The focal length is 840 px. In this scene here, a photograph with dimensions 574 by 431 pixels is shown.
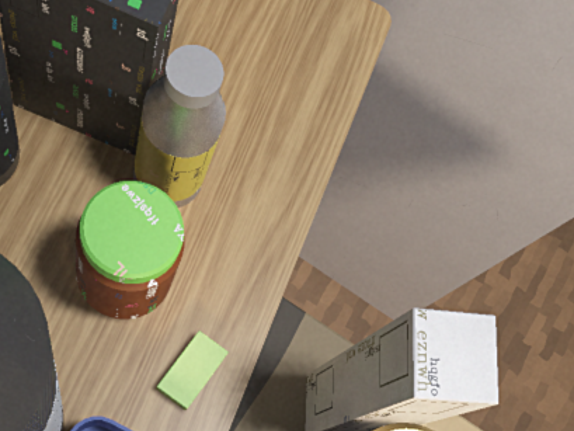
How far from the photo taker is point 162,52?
47.8 centimetres

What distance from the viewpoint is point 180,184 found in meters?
0.524

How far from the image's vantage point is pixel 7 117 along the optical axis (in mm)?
483

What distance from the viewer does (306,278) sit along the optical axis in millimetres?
1383

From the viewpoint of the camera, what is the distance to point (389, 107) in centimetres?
93.0
